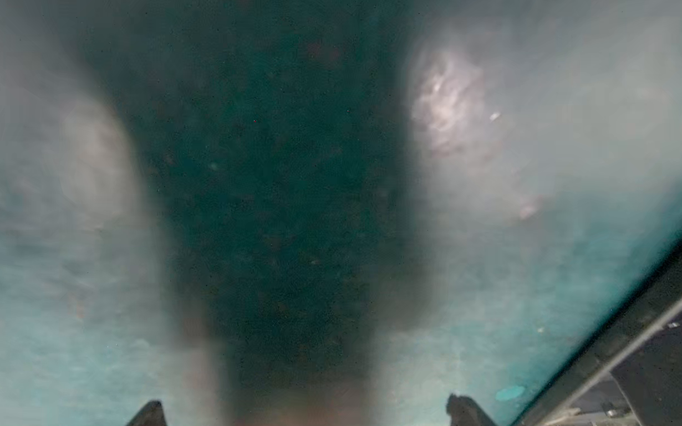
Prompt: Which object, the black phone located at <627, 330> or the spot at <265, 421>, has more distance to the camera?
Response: the spot at <265, 421>

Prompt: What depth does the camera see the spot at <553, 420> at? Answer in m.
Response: Its depth is about 0.145 m.

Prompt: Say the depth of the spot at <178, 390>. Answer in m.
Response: It's about 0.114 m away.

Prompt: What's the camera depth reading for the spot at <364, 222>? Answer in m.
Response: About 0.079 m from the camera.

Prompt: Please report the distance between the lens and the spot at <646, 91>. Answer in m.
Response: Roughly 0.069 m from the viewpoint.

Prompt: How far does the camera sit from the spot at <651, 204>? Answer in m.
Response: Estimated at 0.089 m.

